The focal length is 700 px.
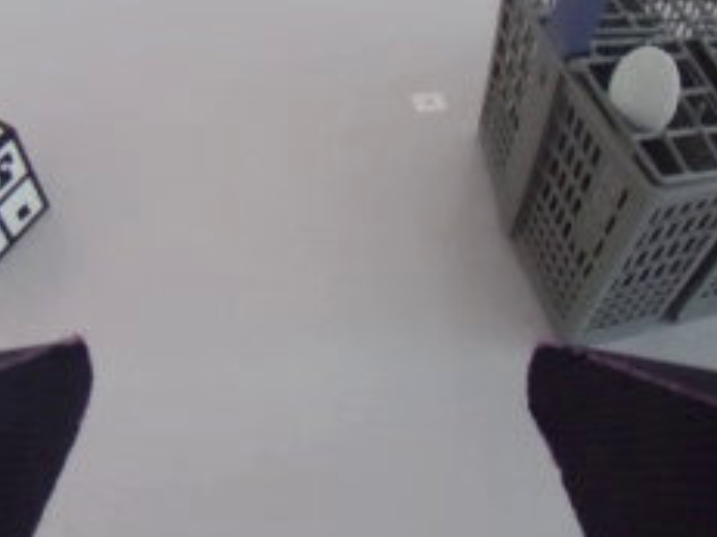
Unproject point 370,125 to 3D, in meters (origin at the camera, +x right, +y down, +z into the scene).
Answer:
(0.007, -0.080, 0.389)

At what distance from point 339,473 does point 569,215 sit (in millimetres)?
140

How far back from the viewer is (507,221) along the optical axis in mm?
333

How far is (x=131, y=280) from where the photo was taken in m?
0.328

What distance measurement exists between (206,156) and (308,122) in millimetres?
61

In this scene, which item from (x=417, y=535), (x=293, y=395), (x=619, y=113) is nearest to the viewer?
(x=619, y=113)

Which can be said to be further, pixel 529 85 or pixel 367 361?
pixel 367 361

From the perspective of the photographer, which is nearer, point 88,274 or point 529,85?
point 529,85

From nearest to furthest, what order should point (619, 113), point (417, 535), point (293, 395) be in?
point (619, 113) < point (417, 535) < point (293, 395)

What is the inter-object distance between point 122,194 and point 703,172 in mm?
279

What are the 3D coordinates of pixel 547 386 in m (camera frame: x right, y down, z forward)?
(0.029, 0.019, 0.106)

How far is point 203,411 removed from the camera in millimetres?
294

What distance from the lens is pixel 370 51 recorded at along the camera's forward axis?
0.423m

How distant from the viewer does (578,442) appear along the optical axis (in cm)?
9.6

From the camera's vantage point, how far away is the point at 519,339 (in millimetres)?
320

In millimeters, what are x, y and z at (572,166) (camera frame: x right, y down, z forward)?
(83, -38, 262)

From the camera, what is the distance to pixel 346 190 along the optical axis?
36.3cm

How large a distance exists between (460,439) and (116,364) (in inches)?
6.11

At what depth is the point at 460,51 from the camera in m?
0.427

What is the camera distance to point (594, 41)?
24.8cm

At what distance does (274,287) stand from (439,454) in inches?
4.31

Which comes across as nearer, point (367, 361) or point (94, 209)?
point (367, 361)

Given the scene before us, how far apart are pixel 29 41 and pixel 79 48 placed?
0.041 metres
